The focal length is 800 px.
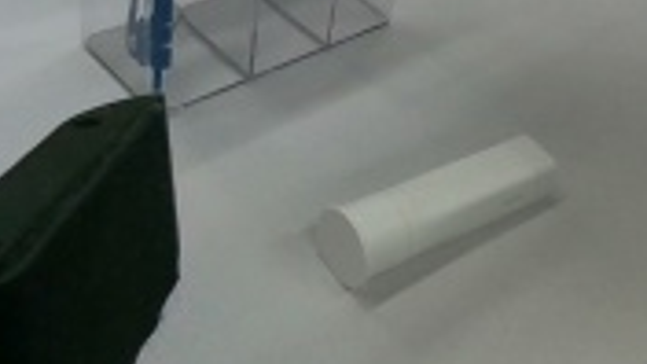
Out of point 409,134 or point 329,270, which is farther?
point 409,134

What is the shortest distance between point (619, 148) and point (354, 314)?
14.4 cm

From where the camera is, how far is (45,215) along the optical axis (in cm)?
7.5

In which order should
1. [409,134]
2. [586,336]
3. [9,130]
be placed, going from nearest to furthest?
[586,336], [9,130], [409,134]

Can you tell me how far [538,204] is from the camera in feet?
0.969

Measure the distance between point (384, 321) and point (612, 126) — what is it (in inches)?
5.85

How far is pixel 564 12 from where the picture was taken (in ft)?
1.302

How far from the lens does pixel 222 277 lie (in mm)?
257

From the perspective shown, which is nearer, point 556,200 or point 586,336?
point 586,336

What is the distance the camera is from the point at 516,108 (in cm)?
33.5

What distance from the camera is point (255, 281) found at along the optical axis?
257 millimetres

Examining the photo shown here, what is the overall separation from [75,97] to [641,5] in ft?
0.961

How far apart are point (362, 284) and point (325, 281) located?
0.013m

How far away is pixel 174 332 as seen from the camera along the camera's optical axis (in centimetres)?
24.2

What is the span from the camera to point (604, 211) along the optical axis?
0.971 feet

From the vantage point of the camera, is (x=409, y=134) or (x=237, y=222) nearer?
(x=237, y=222)

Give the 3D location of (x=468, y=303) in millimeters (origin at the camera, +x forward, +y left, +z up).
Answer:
(259, -47, -39)

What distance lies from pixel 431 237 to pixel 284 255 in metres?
0.048

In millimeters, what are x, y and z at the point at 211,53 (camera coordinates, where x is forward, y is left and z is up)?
(301, 41, 48)

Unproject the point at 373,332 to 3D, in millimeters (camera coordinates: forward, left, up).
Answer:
(248, -16, -45)

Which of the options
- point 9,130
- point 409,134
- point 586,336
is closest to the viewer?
point 586,336

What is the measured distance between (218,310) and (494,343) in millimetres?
84

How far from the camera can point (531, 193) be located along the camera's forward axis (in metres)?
0.283
